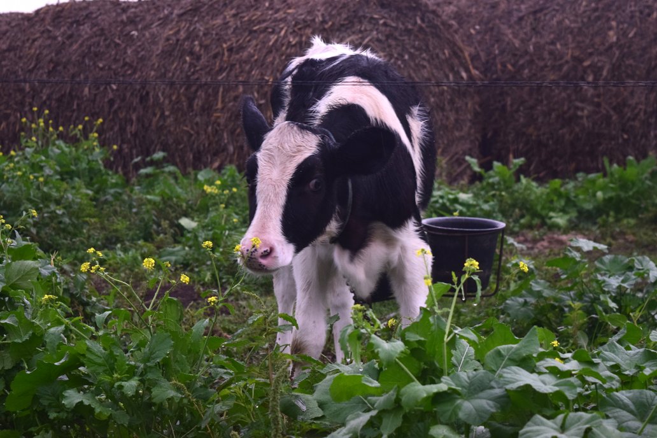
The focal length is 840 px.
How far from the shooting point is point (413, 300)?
4133 mm

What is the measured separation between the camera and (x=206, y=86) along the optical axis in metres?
8.80

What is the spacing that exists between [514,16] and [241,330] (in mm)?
7518

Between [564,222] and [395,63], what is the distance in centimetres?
247

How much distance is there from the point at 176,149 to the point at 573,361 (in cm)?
721

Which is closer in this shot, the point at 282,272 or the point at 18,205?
the point at 282,272

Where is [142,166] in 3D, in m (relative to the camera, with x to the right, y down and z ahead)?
(-2.07, -0.59, 9.36)

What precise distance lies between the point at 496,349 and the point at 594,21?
303 inches

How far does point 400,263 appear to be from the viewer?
4.15 m

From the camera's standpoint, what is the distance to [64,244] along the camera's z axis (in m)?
6.27

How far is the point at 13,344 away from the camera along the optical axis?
294 centimetres

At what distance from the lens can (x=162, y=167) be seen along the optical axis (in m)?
9.23

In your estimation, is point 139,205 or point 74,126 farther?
point 74,126

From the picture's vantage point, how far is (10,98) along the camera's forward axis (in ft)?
31.9

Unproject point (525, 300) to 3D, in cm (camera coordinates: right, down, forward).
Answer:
(110, 45, 470)

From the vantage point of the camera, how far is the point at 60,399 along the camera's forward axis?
2807 mm

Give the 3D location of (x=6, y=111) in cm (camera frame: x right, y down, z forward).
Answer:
(-377, -125, 979)

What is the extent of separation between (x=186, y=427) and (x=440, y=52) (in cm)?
682

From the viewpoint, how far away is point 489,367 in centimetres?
245

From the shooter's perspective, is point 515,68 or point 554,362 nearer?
point 554,362

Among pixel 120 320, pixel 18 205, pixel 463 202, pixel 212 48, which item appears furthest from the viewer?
pixel 212 48

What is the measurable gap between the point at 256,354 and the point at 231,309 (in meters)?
1.49

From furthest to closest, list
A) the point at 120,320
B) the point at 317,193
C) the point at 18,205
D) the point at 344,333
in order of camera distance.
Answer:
the point at 18,205, the point at 317,193, the point at 120,320, the point at 344,333
